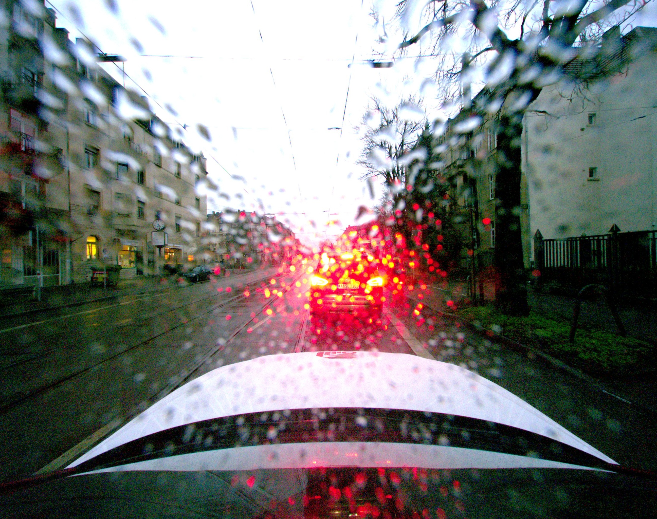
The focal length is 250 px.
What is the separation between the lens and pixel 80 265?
59.0 feet

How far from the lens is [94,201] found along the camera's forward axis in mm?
19441

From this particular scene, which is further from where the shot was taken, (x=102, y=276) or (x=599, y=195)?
(x=599, y=195)

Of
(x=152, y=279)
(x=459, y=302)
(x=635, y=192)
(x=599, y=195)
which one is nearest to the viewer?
(x=459, y=302)

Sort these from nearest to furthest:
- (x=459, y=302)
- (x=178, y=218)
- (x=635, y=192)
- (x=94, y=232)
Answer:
(x=459, y=302), (x=635, y=192), (x=94, y=232), (x=178, y=218)

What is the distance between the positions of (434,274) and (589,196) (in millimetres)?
11927

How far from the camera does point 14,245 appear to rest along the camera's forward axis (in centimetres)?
1409

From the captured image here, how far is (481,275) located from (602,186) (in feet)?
63.9

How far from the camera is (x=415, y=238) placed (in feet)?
47.6

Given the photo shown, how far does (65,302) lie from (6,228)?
836 cm

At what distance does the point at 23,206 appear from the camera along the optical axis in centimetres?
1481

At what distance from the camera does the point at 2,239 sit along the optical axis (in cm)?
1402

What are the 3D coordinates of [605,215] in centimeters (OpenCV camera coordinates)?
(1946, -300, 1753)

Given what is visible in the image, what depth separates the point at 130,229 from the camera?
21542 millimetres

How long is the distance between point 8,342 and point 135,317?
1467cm

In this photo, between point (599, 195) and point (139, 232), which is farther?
point (139, 232)

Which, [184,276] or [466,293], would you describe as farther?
[184,276]

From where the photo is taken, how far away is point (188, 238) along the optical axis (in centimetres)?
3309

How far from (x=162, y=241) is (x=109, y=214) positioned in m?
5.07

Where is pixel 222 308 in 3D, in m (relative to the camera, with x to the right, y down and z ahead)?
(-3.61, 1.62, 8.04)

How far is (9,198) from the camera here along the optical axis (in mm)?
13187

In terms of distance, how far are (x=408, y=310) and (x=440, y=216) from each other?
17.7 metres

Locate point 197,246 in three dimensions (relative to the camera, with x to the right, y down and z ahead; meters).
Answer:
(-19.48, -1.62, 35.32)
